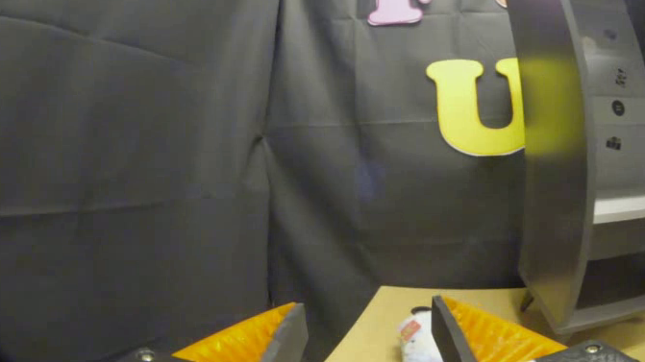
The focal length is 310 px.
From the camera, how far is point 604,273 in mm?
441

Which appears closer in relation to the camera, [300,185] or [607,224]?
[607,224]

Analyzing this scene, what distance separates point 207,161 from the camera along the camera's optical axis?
86.1 centimetres

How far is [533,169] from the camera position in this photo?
0.573 metres

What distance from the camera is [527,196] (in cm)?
62.3

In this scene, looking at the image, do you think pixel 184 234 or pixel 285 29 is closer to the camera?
pixel 184 234

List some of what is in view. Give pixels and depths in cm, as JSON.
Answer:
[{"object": "grey cabinet", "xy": [553, 135], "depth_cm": 44.1}, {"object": "small white bottle", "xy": [423, 358], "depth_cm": 44.7}]

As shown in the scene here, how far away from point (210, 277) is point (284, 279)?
13.72 inches

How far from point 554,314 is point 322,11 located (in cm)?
126.0

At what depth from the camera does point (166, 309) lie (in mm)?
703

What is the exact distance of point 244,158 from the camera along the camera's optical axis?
99.5cm

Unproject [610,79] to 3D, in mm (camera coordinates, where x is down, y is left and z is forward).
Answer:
(-274, -720, 476)

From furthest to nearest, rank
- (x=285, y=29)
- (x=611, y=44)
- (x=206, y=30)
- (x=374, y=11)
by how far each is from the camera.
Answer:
(x=285, y=29)
(x=374, y=11)
(x=206, y=30)
(x=611, y=44)

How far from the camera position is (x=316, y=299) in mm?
1113

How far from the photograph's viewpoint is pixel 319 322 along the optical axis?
1.139 metres

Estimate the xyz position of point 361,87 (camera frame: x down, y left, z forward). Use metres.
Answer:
(-0.347, -0.125, 0.960)

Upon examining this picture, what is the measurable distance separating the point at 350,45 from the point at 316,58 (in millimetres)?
130

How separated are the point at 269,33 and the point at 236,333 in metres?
1.196
